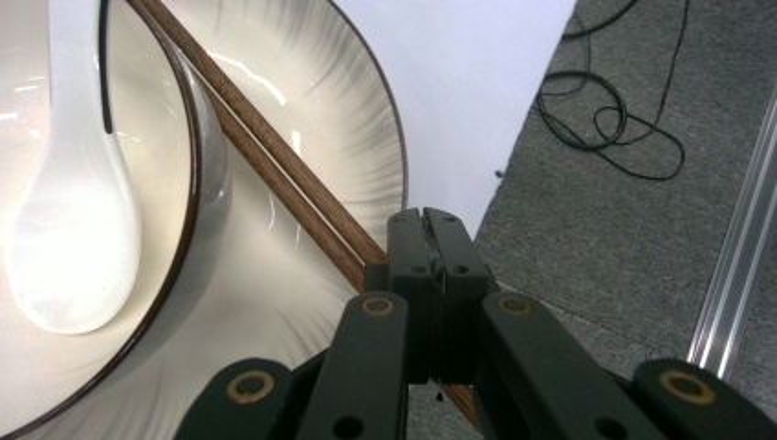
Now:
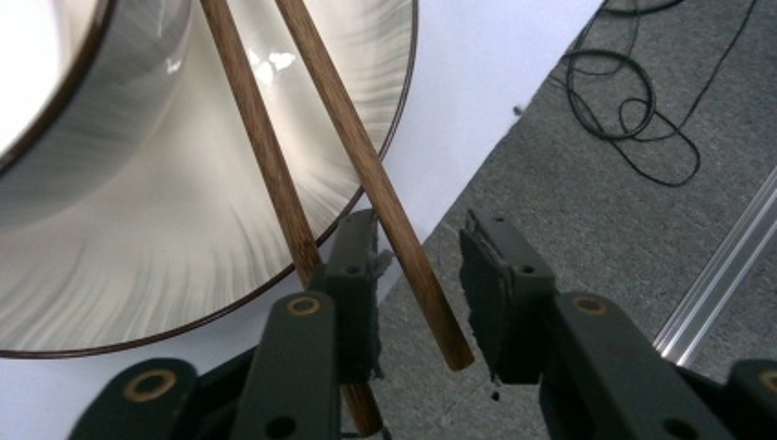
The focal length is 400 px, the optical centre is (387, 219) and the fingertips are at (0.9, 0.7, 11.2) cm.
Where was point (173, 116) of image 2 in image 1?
[232, 237]
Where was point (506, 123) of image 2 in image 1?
[493, 186]
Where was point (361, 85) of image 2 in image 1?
[366, 187]
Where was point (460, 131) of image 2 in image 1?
[456, 204]
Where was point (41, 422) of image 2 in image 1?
out of view
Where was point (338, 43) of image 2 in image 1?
[337, 156]
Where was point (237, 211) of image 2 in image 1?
[285, 314]
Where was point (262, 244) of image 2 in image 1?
[314, 339]
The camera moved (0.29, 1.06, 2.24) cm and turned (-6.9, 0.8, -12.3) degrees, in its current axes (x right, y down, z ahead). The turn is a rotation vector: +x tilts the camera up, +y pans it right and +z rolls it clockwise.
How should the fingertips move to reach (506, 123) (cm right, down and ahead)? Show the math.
In image 1: (493, 186)
Lens distortion: small
Corrected for the turn = (493, 186) rotated by (6.9, -0.8, 12.3) degrees = (498, 161)
Parallax in y = 161 - 123 = 38 px
Pixels from centre = 161 - 219 = -58 px
Depth = (focal length × move down - pixels from centre × move ahead) / parallax = (400 × 1.06 - (-58) × 2.24) / 38 = (424 - (-129.92)) / 38 = 553.92 / 38 = 14.6 cm
Right of the camera = (x - centre x) × depth / focal length = (506 - 387) × 14.6 / 400 = 4.3 cm
Down from the camera = (y - centre y) × depth / focal length = (123 - 219) × 14.6 / 400 = -3.5 cm
Offset = (right, down, depth) - fingertips = (4.3, -3.5, 14.6) - (0.9, 0.7, 11.2) = (3.4, -4.2, 3.4) cm
Between the fingers? no
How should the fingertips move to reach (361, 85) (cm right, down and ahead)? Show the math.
In image 1: (366, 187)
Lens distortion: small
Corrected for the turn = (366, 187) rotated by (6.9, -0.8, 12.3) degrees = (373, 134)
Parallax in y = 134 - 85 = 49 px
Pixels from centre = 134 - 219 = -85 px
Depth = (focal length × move down - pixels from centre × move ahead) / parallax = (400 × 1.06 - (-85) × 2.24) / 49 = (424 - (-190.4)) / 49 = 614.4 / 49 = 12.5 cm
Right of the camera = (x - centre x) × depth / focal length = (361 - 387) × 12.5 / 400 = -0.8 cm
Down from the camera = (y - centre y) × depth / focal length = (85 - 219) × 12.5 / 400 = -4.2 cm
Offset = (right, down, depth) - fingertips = (-0.8, -4.2, 12.5) - (0.9, 0.7, 11.2) = (-1.7, -4.9, 1.3) cm
Between the fingers? no
